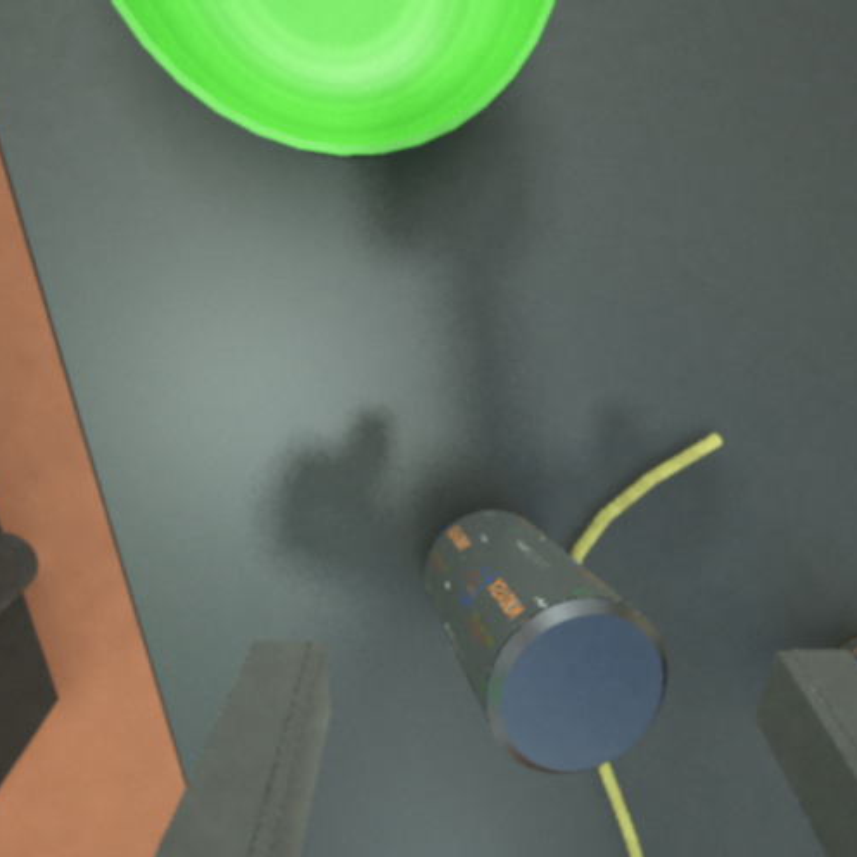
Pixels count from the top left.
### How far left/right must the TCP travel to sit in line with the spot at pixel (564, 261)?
3.9 cm to the right, more or less.

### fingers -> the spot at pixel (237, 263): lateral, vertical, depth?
Go 10.7 cm to the left, 2.7 cm up and 21.4 cm forward.

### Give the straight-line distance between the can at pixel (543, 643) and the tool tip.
The fingertips are 11.3 cm from the can at pixel (543, 643).

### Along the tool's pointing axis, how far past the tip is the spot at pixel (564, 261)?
Looks like 24.7 cm.

